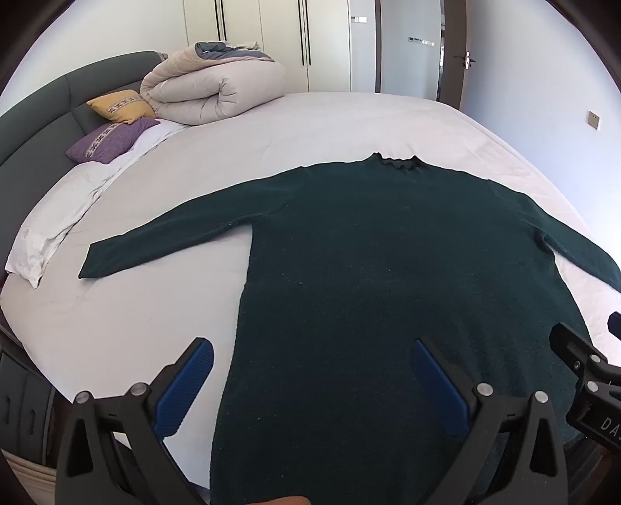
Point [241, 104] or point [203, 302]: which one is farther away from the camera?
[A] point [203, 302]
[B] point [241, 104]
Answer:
B
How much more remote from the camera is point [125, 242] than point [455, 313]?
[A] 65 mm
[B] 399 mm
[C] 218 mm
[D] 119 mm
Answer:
D
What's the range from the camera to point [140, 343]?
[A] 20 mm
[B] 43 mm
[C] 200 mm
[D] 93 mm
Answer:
C
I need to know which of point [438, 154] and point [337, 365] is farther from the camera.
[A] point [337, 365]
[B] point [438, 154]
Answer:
B
